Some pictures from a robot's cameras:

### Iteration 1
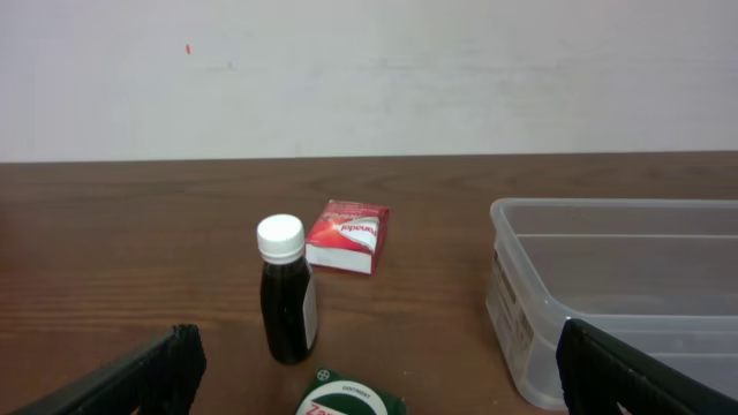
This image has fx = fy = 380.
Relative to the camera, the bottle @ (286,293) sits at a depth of 250 mm.

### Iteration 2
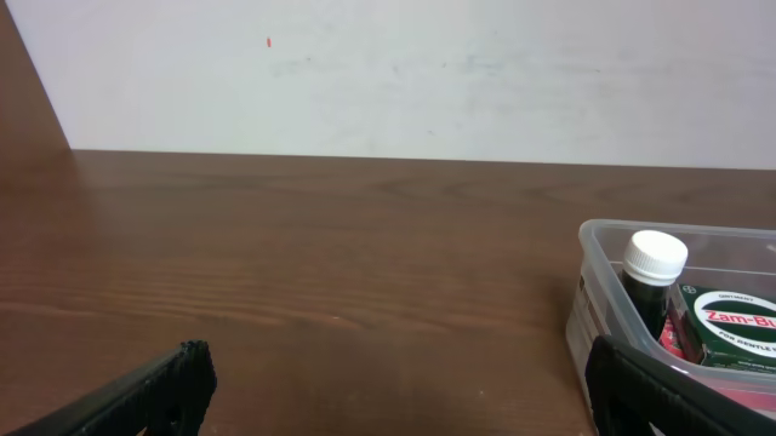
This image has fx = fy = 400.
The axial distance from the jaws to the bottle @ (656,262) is 115 mm.
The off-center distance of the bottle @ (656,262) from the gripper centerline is 148 mm to the right.
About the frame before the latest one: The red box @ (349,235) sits 274 mm from the gripper's fingertips.
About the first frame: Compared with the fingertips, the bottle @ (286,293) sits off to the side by 57 mm to the left.
